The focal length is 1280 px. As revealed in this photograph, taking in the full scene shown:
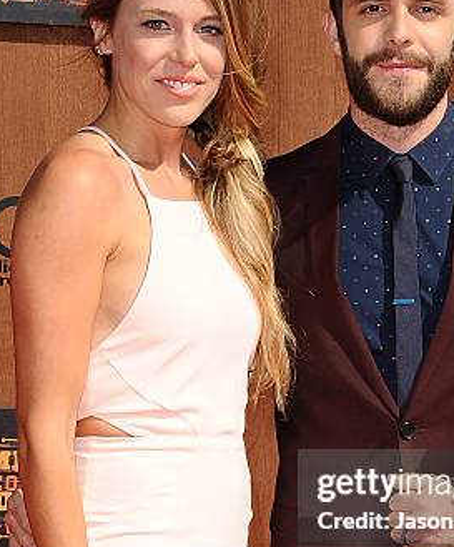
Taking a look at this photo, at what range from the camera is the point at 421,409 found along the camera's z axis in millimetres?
2043

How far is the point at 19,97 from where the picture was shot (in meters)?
2.96

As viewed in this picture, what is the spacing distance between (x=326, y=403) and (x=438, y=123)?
52 cm

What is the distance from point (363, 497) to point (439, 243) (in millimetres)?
453

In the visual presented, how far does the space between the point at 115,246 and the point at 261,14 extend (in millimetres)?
494

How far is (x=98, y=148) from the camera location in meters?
1.88

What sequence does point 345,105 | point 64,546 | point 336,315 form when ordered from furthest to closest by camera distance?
1. point 345,105
2. point 336,315
3. point 64,546

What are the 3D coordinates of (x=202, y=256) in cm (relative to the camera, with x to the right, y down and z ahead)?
(-4, -2, 192)

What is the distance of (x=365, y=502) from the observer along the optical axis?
2.18 m

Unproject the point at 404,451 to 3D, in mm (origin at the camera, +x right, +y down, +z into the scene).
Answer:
(288, 288, 2046)

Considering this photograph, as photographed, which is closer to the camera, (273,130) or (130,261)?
(130,261)

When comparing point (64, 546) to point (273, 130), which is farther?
point (273, 130)

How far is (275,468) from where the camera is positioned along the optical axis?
120 inches

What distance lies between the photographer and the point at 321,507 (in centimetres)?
217

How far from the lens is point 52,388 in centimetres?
176

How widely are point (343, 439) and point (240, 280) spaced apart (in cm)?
34

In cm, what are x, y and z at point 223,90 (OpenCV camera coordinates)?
(0, -30, 208)

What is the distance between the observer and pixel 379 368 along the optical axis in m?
2.08

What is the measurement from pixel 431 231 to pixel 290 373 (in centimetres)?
33

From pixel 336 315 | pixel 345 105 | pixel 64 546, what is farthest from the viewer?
pixel 345 105

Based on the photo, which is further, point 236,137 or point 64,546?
point 236,137

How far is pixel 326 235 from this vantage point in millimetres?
2138

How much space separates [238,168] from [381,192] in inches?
10.0
